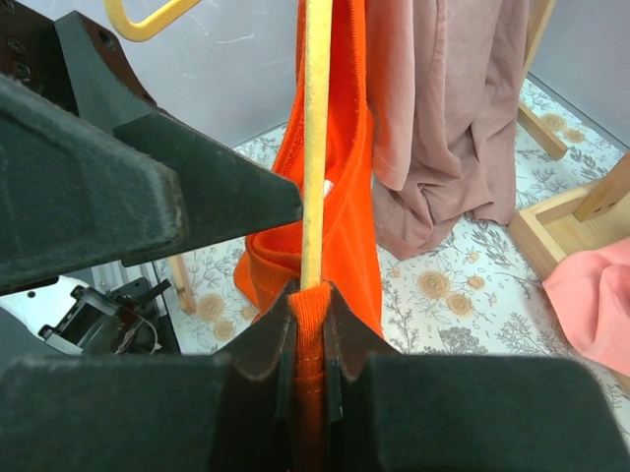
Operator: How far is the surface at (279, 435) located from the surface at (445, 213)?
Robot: 51.5 centimetres
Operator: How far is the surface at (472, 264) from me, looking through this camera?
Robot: 52.0 centimetres
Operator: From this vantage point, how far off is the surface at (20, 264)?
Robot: 6.3 centimetres
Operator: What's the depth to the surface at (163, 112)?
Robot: 14.3 centimetres
